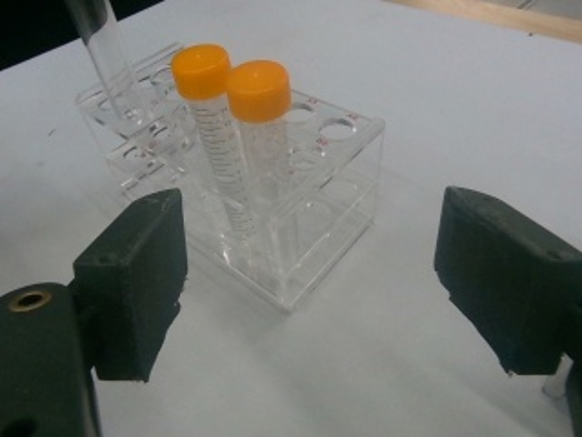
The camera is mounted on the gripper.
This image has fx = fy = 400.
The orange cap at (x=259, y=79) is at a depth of 125 mm.
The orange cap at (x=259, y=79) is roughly 20 mm across.
